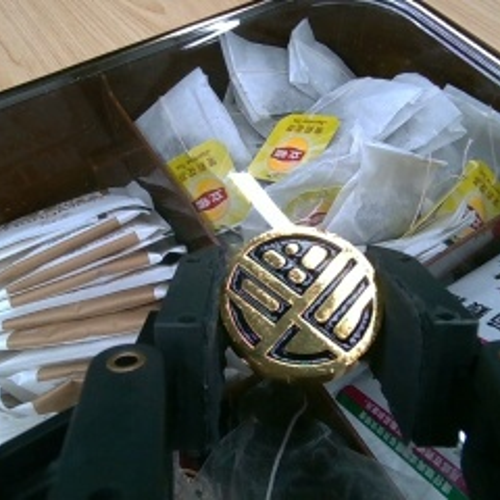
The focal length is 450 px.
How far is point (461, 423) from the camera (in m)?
0.07
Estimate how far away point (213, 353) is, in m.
0.08
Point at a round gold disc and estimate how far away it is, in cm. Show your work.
Position in the image: (301, 301)
Edge pixels: (300, 228), (300, 378)
Size in the image = 378 - 228 = 150 px
Real size ~ 2.8 cm
Distance from the camera = focal length * real size / size in the image = 450 * 2.8 / 150 = 8.4 cm
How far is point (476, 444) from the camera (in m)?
0.07
